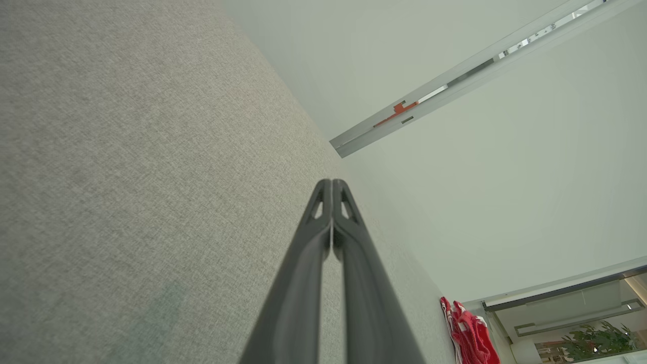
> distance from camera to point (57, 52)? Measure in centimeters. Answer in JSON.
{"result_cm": 14.5}
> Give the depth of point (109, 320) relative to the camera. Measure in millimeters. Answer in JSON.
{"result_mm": 118}
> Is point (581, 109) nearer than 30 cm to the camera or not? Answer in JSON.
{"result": false}
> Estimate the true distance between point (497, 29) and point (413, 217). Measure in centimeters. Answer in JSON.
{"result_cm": 60.4}
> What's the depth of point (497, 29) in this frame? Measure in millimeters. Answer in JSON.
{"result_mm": 560}
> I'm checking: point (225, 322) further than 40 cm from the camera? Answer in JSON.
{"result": false}
